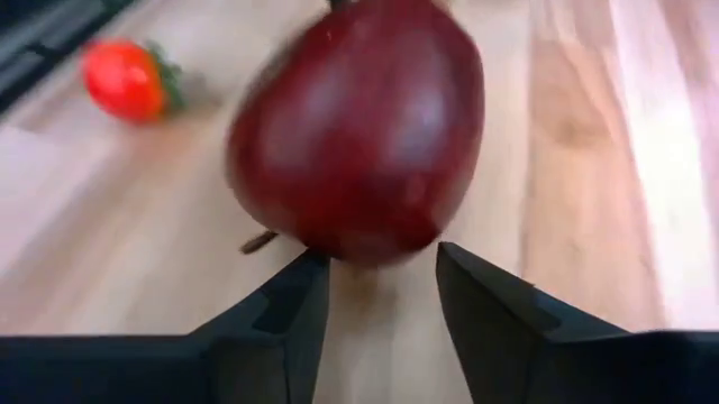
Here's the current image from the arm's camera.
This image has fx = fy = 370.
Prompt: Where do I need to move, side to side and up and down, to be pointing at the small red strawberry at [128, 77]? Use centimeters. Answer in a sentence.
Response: The offset is 10.2 centimeters to the left and 5.1 centimeters up.

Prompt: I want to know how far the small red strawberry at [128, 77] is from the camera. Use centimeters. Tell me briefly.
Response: 14.4 centimeters or so.

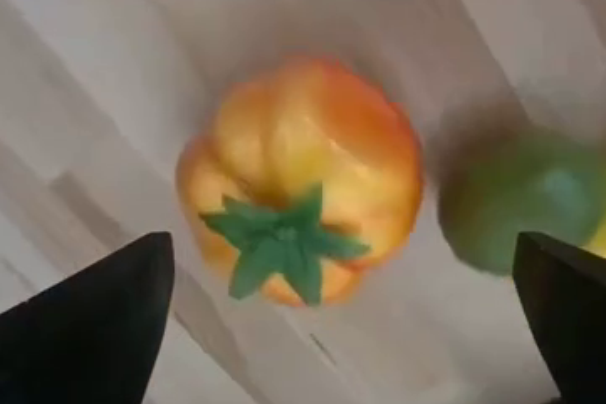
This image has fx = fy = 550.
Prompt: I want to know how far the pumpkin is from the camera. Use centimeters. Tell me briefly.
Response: 15.4 centimeters or so.

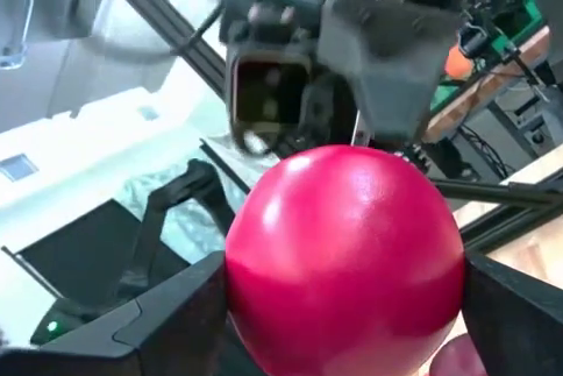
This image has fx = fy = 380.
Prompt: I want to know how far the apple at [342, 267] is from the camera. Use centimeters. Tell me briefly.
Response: 8.6 centimeters or so.

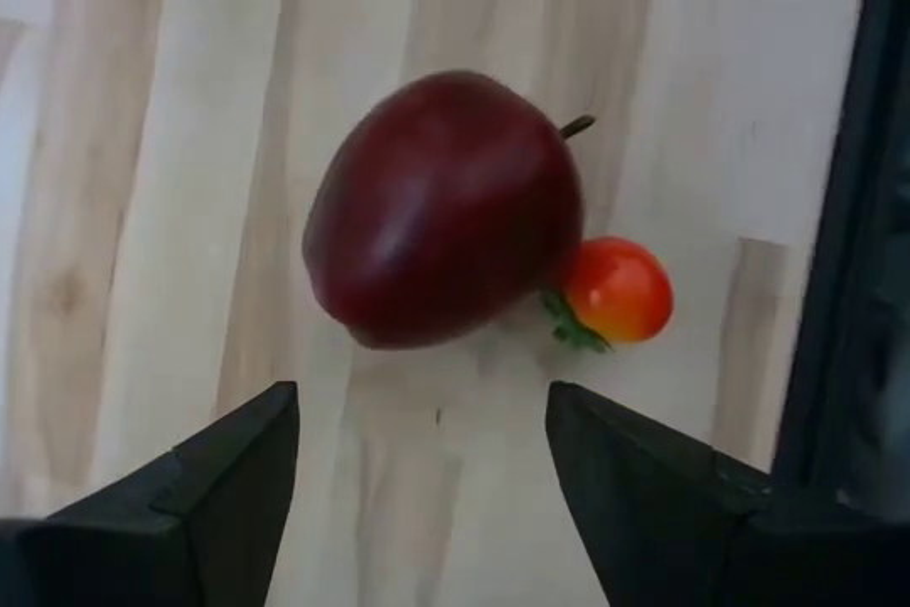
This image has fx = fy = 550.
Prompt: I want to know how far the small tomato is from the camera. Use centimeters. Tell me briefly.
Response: 15.2 centimeters or so.

